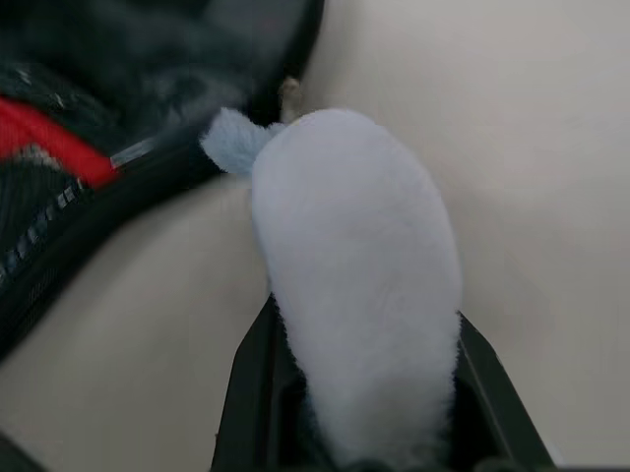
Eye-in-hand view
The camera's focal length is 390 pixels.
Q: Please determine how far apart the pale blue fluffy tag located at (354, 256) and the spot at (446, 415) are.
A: 3.0 centimetres
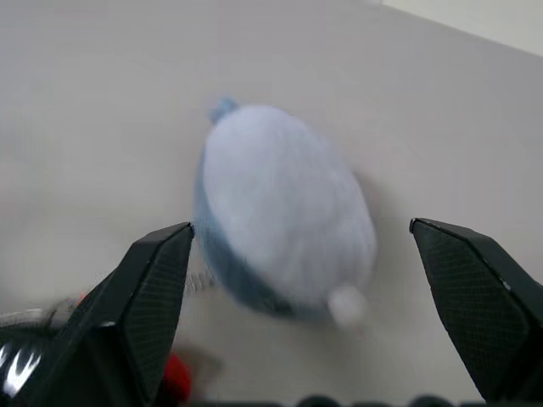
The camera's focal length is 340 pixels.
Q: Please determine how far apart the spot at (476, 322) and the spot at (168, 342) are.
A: 7.0 centimetres
